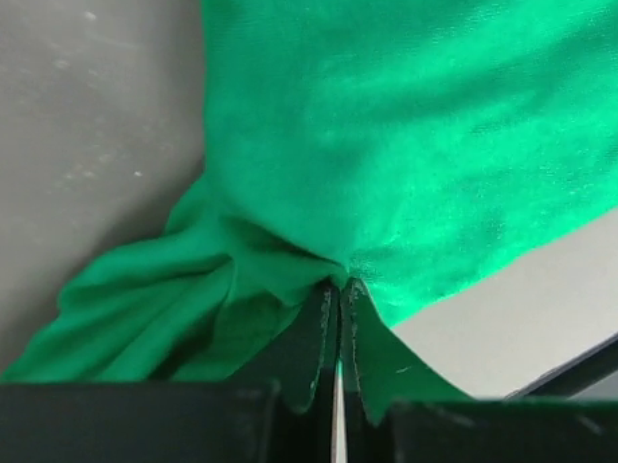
The scene depth at the point at (212,248) is 6 inches.
From the point at (579,247) to the point at (315,71) it is 6 inches.
From the viewpoint of this photo, the point at (469,18) is 4 inches away.
The point at (579,247) is at a depth of 8 inches.
The point at (306,325) lies at roughly 4 inches from the camera.
The z-distance from the camera to the point at (249,155) is 5 inches.
